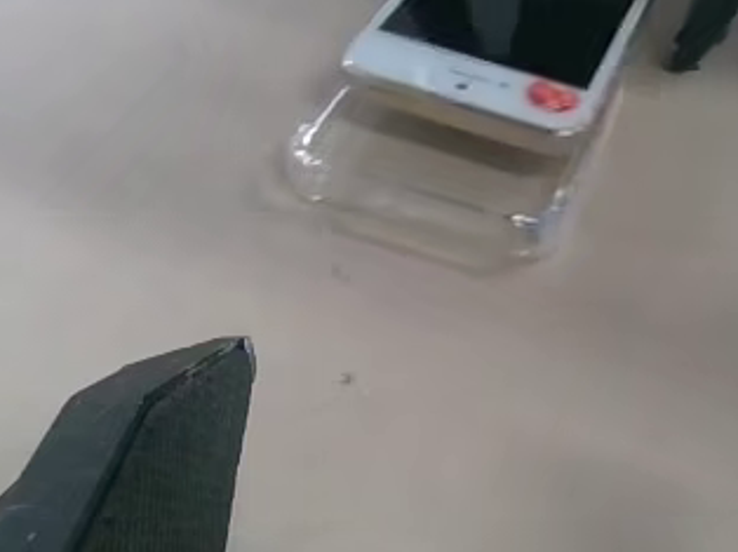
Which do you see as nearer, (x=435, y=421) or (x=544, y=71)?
(x=435, y=421)

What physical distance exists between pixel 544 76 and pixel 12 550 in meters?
0.157

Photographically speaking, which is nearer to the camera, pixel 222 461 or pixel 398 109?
pixel 222 461

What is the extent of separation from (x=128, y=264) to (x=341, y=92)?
64 mm

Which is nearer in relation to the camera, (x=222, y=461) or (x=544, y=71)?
(x=222, y=461)

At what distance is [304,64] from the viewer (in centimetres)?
20.8

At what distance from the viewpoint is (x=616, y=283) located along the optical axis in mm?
164

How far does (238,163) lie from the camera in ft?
0.606

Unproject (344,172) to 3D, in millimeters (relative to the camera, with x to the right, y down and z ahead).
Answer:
(-4, -20, 184)

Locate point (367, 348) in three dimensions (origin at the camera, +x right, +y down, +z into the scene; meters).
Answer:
(0.000, 0.012, 0.153)

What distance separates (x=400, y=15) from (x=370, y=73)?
0.072ft

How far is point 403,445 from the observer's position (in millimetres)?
138

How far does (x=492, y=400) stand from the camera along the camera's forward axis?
144 millimetres

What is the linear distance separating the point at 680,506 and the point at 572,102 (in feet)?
0.300

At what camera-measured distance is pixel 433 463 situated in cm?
13.5

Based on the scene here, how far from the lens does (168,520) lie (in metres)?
0.076

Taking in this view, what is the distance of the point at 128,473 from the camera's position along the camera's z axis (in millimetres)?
69

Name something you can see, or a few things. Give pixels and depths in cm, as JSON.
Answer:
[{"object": "case", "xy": [426, 191], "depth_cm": 18.1}]
